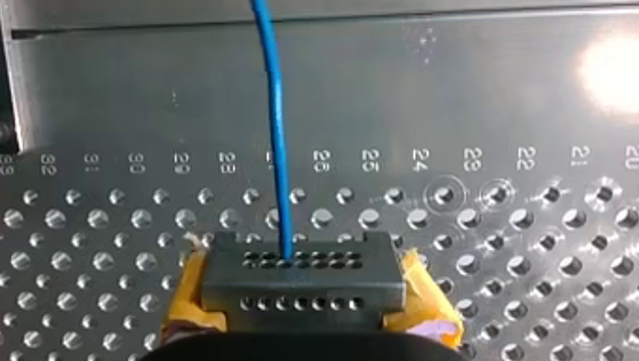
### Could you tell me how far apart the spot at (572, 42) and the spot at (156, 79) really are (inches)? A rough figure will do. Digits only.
6

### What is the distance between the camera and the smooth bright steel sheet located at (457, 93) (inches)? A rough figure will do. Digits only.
9

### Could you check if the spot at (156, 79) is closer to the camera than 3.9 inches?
No

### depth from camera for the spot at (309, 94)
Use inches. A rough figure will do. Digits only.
9

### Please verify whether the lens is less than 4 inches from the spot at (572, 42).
No

